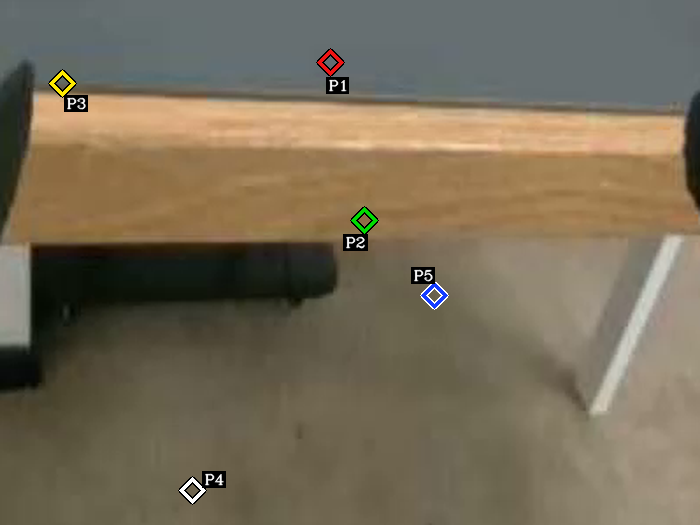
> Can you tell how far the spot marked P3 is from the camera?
around 7.8 inches
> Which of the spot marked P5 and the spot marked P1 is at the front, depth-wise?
the spot marked P1
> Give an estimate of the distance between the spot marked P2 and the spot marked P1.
around 1.3 inches
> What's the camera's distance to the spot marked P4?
around 42.5 inches
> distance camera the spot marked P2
around 9.0 inches
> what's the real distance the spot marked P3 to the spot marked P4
around 36.4 inches
